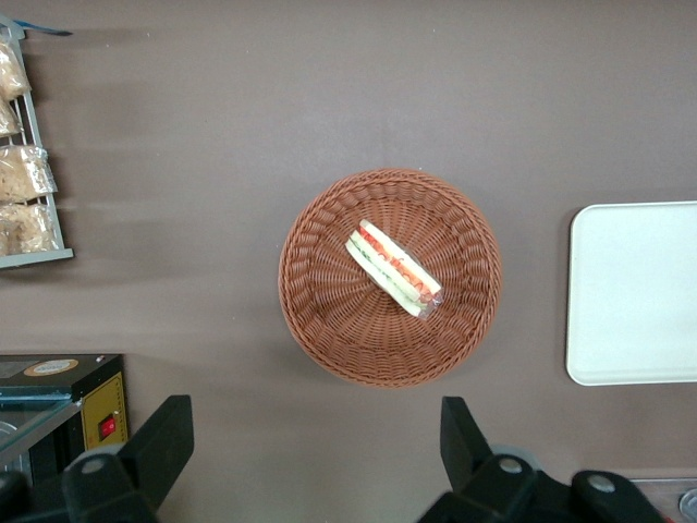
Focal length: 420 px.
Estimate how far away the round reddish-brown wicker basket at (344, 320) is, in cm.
55.1
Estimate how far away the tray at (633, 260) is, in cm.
62.5
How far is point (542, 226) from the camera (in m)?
0.599
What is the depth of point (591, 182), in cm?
59.1
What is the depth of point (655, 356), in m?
0.623
